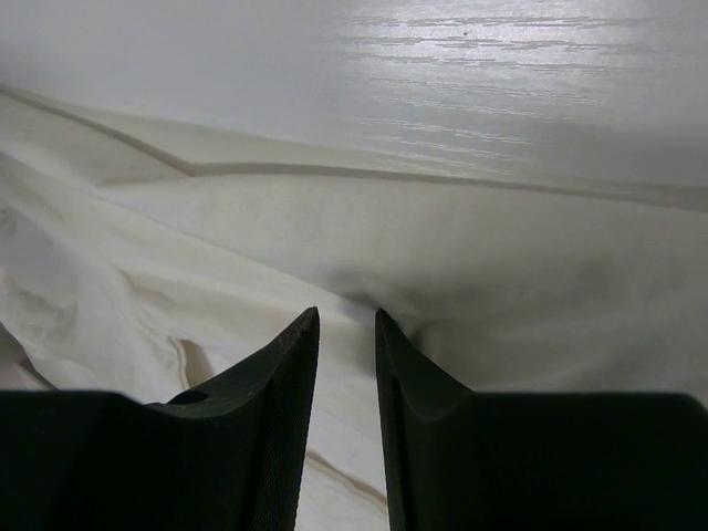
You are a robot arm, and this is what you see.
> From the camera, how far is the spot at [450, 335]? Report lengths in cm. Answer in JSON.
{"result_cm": 13.3}
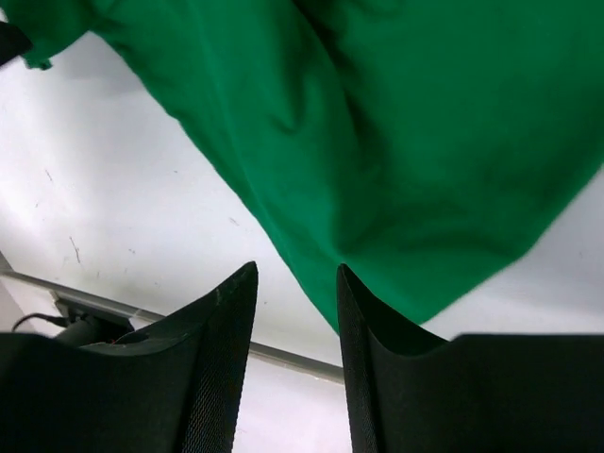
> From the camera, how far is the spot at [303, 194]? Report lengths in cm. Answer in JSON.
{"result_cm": 17.1}
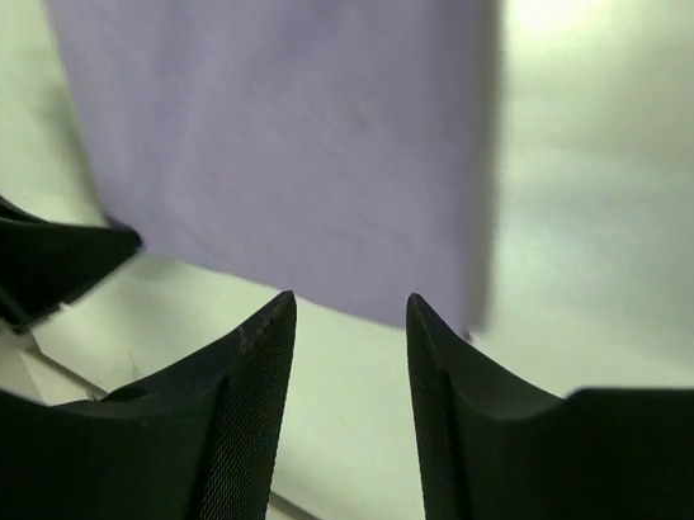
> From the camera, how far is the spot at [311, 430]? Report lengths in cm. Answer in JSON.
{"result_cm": 35.0}
